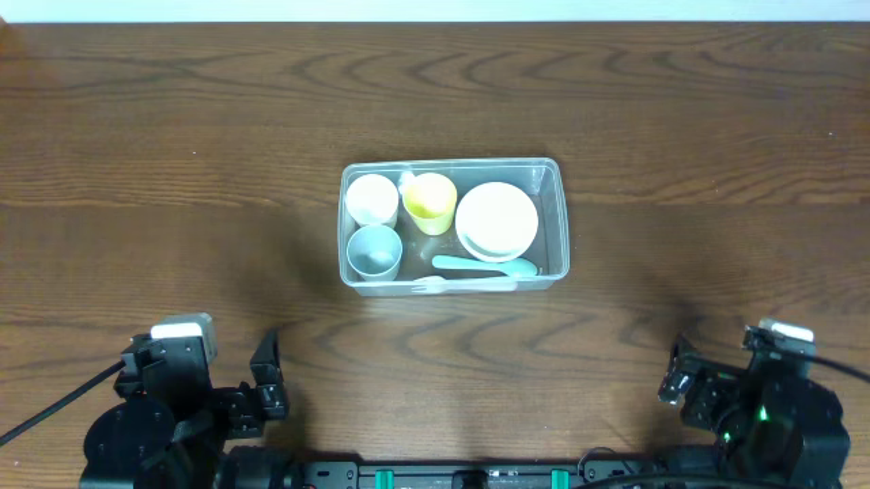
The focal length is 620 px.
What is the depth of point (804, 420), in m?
0.467
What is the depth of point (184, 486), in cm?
42.7
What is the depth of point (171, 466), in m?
0.408
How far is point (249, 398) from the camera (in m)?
0.512
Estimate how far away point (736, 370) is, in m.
0.603
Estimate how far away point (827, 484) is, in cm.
47.2
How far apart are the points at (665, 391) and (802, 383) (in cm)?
15.5
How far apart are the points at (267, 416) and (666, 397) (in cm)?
39.9
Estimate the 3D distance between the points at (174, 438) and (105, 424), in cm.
4.7
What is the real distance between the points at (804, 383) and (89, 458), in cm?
52.6
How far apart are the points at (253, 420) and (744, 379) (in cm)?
45.5
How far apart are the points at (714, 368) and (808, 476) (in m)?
0.142
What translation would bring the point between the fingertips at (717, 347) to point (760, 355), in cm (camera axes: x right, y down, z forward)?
4.5, 0.8, -0.7
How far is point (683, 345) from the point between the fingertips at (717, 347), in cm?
8.2
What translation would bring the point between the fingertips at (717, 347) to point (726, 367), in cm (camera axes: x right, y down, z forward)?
-2.9, 0.6, -8.4
